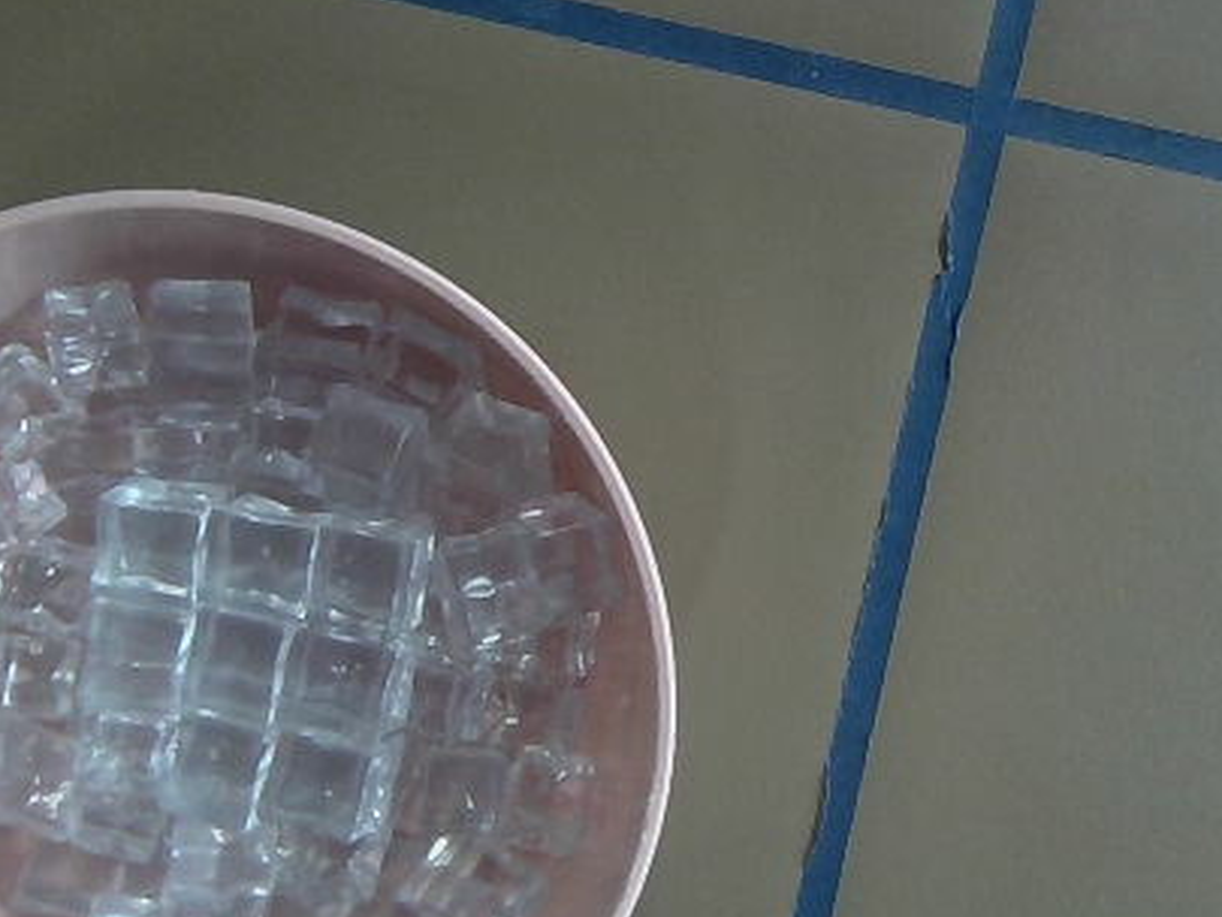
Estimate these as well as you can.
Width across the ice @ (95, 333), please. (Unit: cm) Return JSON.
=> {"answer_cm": 2.0}
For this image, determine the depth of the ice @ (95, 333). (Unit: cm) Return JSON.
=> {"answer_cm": 31.3}
